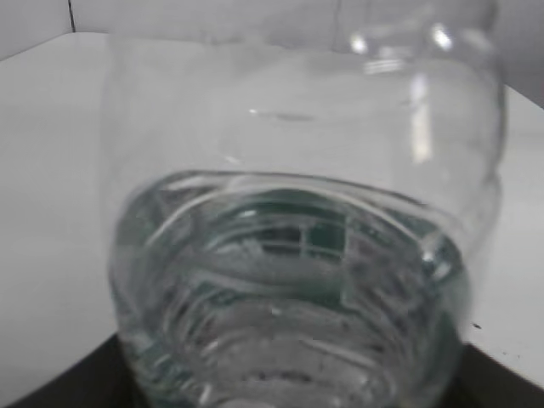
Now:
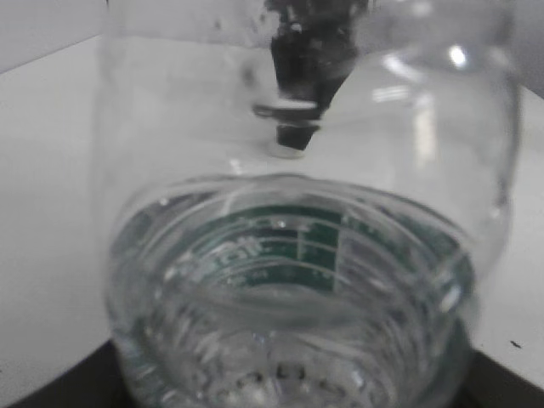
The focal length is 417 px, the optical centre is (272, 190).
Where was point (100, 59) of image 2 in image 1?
[63, 60]
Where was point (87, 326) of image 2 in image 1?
[48, 334]
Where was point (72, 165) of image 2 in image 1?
[33, 169]
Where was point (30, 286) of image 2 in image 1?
out of view
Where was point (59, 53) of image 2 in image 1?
[20, 55]
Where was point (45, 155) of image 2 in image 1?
[4, 161]
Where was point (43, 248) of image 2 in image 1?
[2, 256]
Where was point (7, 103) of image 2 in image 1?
out of view
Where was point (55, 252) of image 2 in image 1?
[15, 260]
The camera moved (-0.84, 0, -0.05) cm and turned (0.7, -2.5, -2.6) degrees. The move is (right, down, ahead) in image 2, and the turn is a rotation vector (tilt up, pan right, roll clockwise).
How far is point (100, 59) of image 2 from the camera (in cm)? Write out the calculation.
In image 1: (63, 60)
Lens distortion: small
With the camera's turn undone = (63, 60) rotated by (-0.7, 2.5, 2.6) degrees = (92, 59)
Disparity in x = 92 - 100 = -8 px, too small to triangulate
Estimated depth ~ 46.6 cm
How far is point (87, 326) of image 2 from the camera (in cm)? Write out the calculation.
In image 1: (48, 334)
Lens distortion: small
With the camera's turn undone = (48, 334) rotated by (-0.7, 2.5, 2.6) degrees = (64, 327)
Disparity in x = 64 - 87 = -23 px
Pixels from centre = 64 - 272 = -208 px
Depth = (focal length * move right - pixels from centre * move ahead) / disparity = (417 * (-0.84) - (-208) * (-0.05)) / (-23) = (-350.28 - 10.4) / (-23) = -360.68 / (-23) = 15.7 cm
